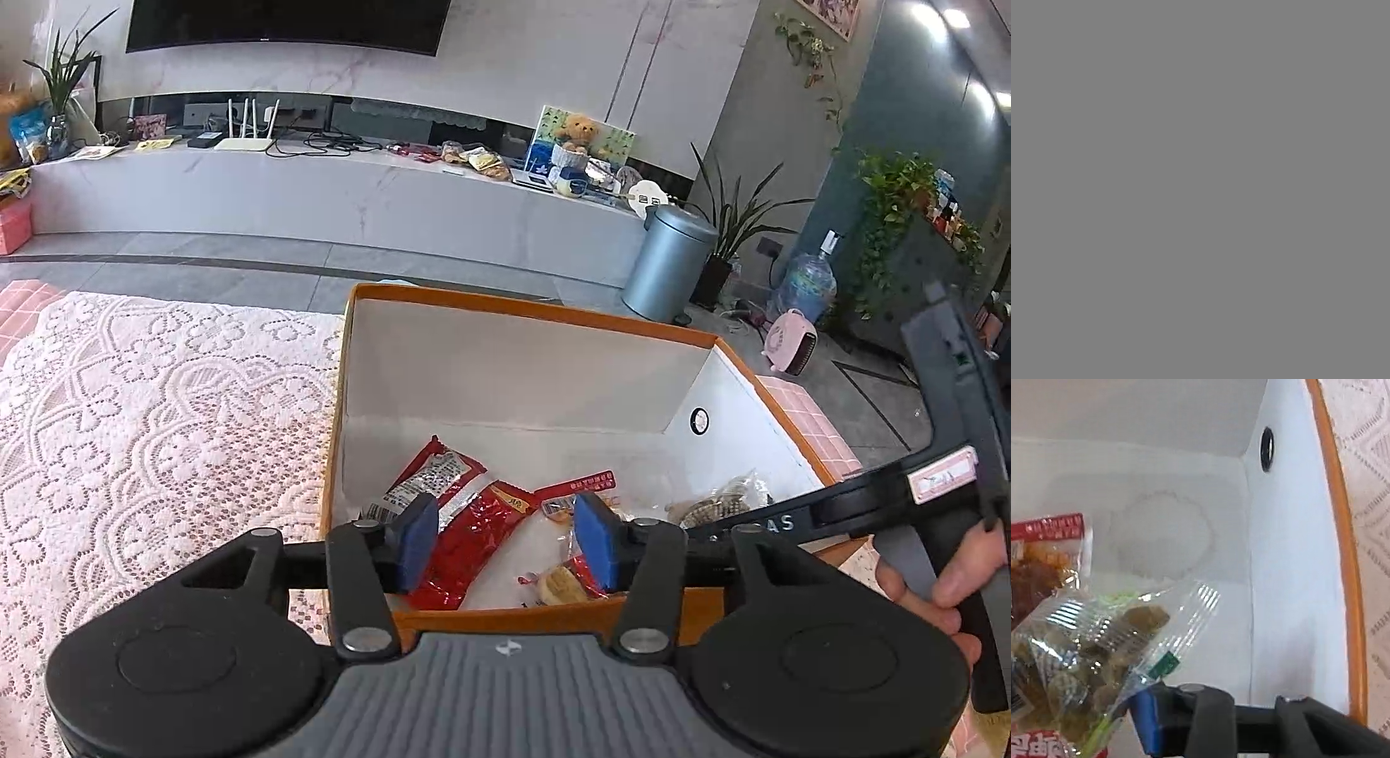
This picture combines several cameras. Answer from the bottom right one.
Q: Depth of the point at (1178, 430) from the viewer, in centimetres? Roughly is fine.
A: 26 centimeters
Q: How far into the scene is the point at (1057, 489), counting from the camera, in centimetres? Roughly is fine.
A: 26 centimeters
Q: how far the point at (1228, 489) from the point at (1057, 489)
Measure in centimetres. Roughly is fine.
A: 10 centimeters
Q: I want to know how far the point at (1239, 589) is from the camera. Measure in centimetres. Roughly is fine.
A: 25 centimeters
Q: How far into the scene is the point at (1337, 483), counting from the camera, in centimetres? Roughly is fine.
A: 15 centimeters
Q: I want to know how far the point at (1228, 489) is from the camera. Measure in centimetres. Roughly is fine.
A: 27 centimeters
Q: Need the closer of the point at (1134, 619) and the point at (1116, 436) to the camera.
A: the point at (1134, 619)
